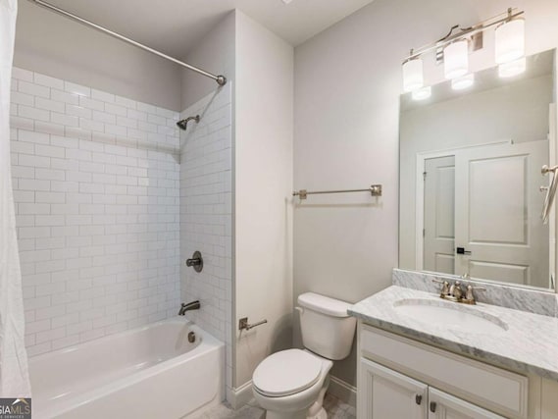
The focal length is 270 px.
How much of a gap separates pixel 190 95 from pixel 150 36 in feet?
1.59

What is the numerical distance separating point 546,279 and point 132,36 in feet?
9.76

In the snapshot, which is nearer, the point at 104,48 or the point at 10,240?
the point at 10,240

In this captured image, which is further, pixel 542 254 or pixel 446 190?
pixel 446 190

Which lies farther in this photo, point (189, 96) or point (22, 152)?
point (189, 96)

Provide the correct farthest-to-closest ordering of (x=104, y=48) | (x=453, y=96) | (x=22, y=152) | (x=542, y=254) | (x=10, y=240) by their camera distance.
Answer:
(x=104, y=48), (x=22, y=152), (x=453, y=96), (x=542, y=254), (x=10, y=240)

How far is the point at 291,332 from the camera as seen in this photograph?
2.19 meters

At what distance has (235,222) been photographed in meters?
1.77

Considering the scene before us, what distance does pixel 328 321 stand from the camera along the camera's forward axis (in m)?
1.69

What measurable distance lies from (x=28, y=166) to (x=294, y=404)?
212cm

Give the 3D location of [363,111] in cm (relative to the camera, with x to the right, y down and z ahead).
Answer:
(55, -65, 174)

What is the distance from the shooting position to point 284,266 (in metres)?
2.11

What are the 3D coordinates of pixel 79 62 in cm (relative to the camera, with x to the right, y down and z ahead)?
(-141, -104, 190)

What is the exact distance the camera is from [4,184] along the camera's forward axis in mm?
911

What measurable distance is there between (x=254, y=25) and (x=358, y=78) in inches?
32.8

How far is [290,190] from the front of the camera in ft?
7.08

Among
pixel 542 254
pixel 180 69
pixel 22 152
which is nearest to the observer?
pixel 542 254

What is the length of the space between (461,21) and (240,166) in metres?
1.45

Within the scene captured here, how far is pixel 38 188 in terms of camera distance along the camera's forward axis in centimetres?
173

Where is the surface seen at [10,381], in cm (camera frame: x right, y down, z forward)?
(-92, 59, 92)

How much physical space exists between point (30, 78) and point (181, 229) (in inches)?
54.9

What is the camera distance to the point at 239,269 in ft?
5.89

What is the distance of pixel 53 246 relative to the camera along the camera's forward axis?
179 cm
